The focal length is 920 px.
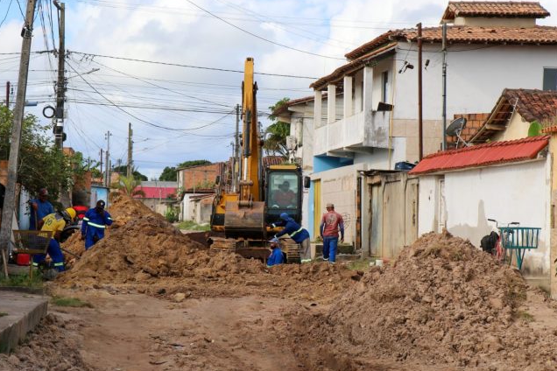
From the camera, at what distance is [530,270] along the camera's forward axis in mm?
18149

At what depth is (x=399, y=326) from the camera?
39.6ft

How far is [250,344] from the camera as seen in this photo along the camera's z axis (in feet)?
40.3

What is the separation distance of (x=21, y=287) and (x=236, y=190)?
37.6 ft

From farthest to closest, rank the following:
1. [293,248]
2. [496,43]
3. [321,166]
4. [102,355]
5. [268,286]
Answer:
[321,166] → [496,43] → [293,248] → [268,286] → [102,355]

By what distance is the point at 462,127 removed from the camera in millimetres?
29593

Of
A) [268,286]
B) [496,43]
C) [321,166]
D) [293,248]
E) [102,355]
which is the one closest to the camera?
[102,355]

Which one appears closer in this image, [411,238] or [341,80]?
[411,238]

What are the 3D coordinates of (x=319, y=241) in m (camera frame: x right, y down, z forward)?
(1.65, 2.28, 36.93)

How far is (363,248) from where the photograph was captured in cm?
3040

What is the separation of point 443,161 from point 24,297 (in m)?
13.4

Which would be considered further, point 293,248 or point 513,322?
point 293,248

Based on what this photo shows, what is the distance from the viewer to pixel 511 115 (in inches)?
1057

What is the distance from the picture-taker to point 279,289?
18.4 m

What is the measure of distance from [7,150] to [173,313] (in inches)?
624

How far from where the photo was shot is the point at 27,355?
27.9 ft

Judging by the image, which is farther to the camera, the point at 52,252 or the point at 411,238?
the point at 411,238

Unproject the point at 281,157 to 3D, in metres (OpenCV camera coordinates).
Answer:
(0.20, -1.78, 58.97)

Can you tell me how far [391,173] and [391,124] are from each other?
20.5 ft

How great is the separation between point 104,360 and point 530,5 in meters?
32.5

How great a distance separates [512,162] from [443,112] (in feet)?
42.8

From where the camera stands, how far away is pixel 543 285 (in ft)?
56.1

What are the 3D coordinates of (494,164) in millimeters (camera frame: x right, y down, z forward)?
(4670, -464, 19793)
